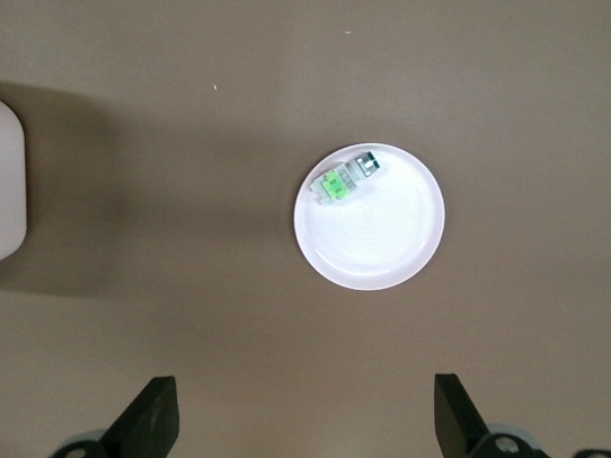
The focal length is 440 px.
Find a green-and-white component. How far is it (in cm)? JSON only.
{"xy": [334, 185], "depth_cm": 51.0}
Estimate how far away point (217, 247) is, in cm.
55.4
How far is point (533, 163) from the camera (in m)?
0.540
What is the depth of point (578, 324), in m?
0.592
